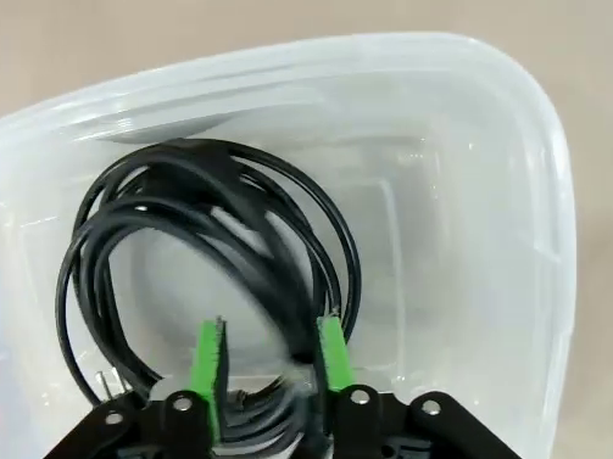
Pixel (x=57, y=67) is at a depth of 24 cm.
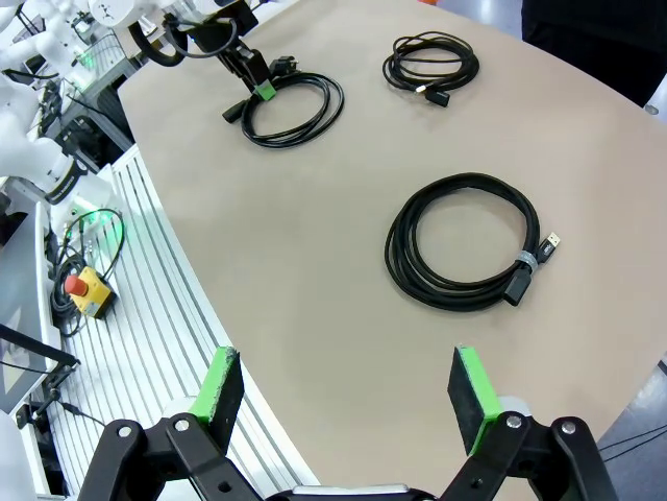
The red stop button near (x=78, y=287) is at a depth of 62 cm.
